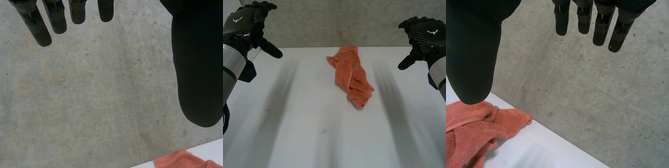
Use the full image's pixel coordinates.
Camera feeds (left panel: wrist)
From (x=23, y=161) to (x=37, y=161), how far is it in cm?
5.2

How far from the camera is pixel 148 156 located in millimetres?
710

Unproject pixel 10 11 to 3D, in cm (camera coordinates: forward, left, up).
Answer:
(65.2, 38.6, 27.8)

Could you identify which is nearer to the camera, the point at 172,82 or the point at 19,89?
the point at 19,89

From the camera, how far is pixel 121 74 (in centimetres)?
71.1

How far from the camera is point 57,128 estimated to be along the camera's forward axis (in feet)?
2.146

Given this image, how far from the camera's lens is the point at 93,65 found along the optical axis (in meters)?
0.693

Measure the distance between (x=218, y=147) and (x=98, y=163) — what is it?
1.669ft

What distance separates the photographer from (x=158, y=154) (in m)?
0.718

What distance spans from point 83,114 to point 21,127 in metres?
0.232

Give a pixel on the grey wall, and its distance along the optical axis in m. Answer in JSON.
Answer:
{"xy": [82, 111], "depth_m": 0.674}

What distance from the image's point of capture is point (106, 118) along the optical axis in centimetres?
69.0

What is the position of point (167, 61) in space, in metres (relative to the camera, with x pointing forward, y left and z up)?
(0.752, -0.246, 0.097)

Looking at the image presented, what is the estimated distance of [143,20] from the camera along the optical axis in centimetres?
74.3

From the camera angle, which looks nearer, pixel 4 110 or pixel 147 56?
pixel 4 110

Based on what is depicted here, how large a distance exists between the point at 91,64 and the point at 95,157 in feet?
1.228

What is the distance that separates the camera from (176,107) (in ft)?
2.449
